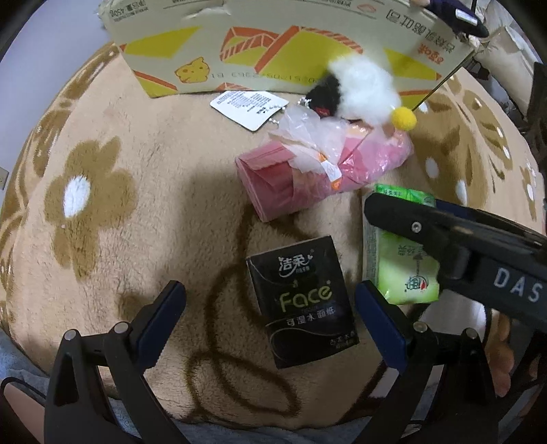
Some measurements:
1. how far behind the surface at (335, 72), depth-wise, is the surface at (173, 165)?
2.7 cm
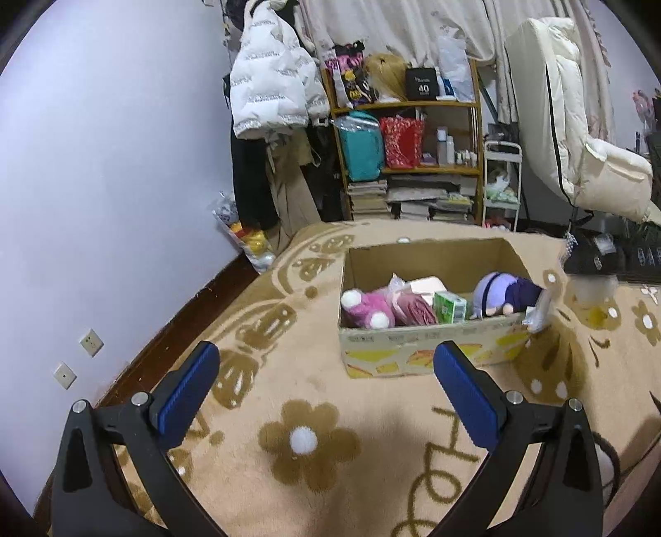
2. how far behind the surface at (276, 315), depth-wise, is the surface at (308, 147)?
71.0 cm
